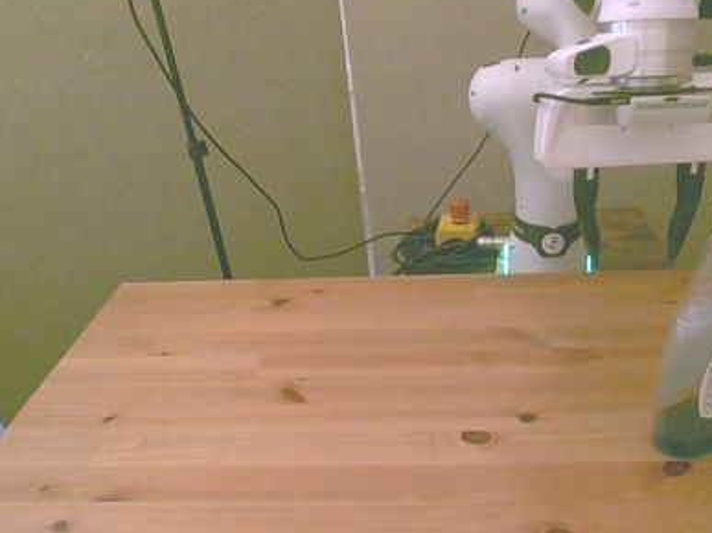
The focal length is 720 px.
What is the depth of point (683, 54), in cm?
62.2
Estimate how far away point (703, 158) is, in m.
0.69
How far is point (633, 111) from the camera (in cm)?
66.0
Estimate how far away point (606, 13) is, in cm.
63.4
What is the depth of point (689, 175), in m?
0.69
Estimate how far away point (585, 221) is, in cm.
70.0
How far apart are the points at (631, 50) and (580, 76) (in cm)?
4.7
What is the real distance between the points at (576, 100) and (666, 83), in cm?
8.0
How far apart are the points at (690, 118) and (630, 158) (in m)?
0.06
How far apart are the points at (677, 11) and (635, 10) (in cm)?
3.5
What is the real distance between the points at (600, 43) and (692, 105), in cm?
10.7
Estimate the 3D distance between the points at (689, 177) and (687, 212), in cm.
3.4
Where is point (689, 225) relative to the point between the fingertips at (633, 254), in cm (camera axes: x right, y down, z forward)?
4.9, -2.7, -1.8
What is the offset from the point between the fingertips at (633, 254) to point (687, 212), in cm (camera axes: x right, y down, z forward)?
4.6, -3.9, -2.3
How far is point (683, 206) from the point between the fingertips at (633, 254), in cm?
6.5
